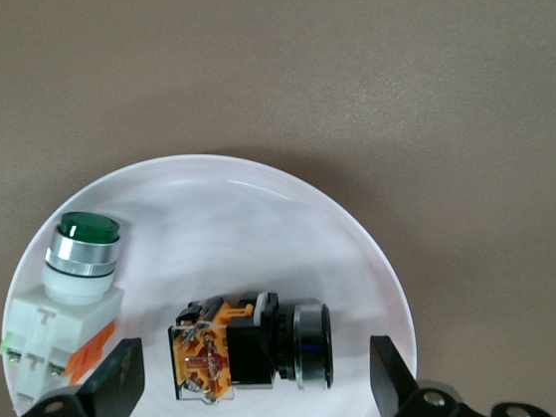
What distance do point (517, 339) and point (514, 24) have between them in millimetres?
143

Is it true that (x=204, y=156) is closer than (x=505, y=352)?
Yes

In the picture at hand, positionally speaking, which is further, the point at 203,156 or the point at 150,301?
the point at 150,301

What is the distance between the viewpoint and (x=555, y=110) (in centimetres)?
16.4

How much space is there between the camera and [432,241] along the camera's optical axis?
0.18m

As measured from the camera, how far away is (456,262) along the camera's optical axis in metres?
0.18

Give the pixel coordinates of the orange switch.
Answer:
(250,350)

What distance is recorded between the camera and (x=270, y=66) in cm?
16.8

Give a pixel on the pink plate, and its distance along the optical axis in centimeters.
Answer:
[260, 222], 17.6 centimeters

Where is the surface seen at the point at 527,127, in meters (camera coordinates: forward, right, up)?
(0.166, 0.110, 0.035)

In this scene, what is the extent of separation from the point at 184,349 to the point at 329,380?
0.203 feet

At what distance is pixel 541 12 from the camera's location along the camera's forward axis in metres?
0.16

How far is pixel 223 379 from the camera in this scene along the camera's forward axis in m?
0.16

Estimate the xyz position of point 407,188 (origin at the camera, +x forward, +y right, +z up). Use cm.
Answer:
(17.3, 5.8, 0.9)

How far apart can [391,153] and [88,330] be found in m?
0.15

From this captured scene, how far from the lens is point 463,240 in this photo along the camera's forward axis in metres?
0.17

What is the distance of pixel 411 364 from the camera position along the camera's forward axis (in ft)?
0.54

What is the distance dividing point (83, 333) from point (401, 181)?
150 mm
